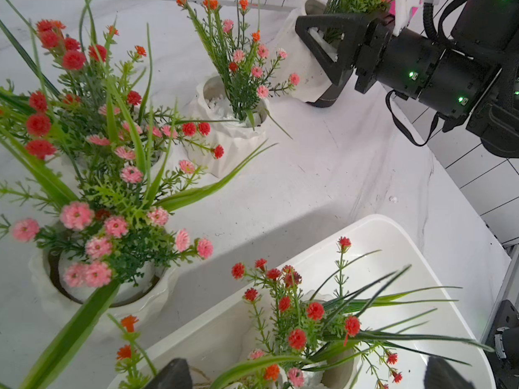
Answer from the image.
Tell me if the tool tip is pointed at the pot at x=239, y=136 with no more than 5 cm of miss. no
Looking at this frame, how far are the fingertips from the potted gypsophila at x=234, y=93? approximately 25.3 cm
If the gripper moves 12 cm in the direction it points, is it still short of the pot at x=239, y=136, or not? yes
